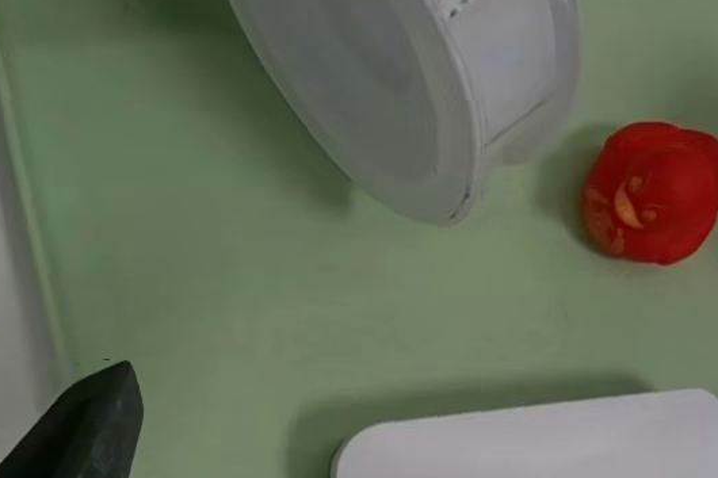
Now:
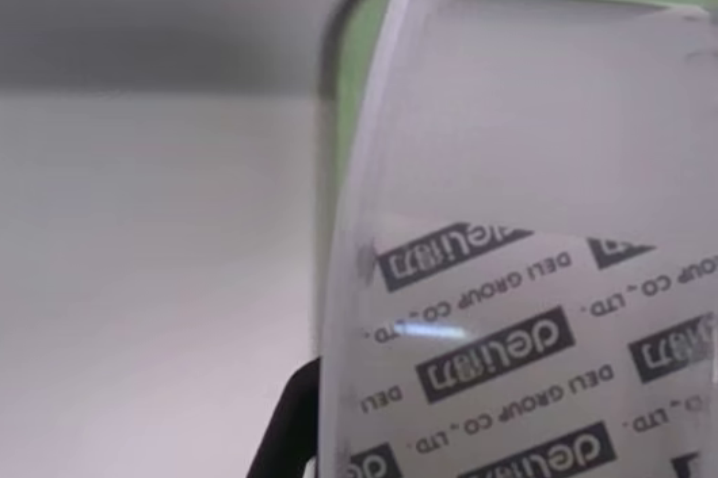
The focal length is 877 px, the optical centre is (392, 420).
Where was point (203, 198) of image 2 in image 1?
out of view
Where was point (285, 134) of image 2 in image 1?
out of view
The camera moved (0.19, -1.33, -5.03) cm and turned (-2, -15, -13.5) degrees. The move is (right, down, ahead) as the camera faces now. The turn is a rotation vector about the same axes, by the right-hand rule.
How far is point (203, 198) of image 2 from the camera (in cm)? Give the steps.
Match in image 1: out of view, so can't triangulate
Depth by eye ≈ 31.4 cm
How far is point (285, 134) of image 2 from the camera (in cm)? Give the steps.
Match in image 1: out of view, so can't triangulate
Depth by eye ≈ 31.4 cm
